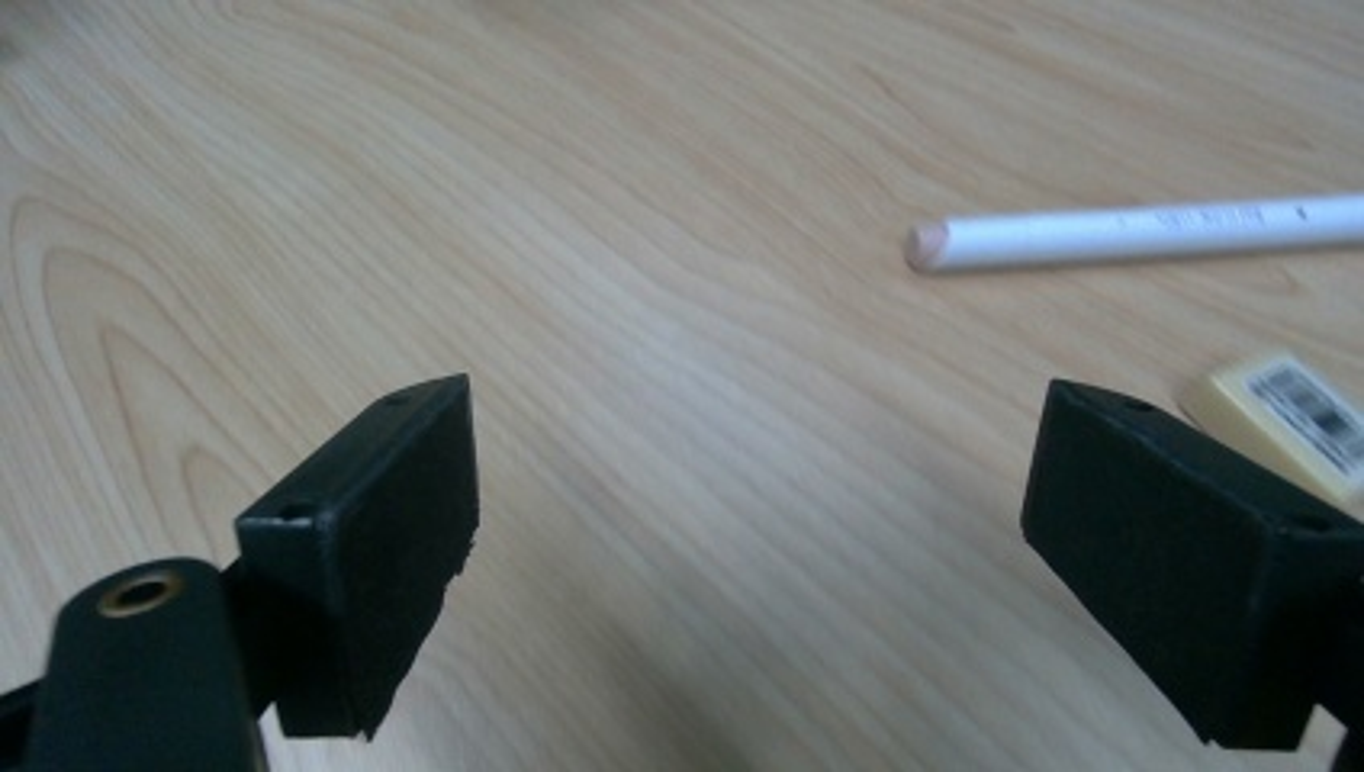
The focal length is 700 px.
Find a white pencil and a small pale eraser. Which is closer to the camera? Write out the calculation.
White pencil: pixel (1143, 233), depth: about 17.7 cm
Small pale eraser: pixel (1298, 406), depth: about 14.4 cm
Comparison: 14.4 < 17.7
Closer: small pale eraser
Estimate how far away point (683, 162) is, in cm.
20.9
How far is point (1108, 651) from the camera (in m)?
0.129
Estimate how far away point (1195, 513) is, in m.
0.069
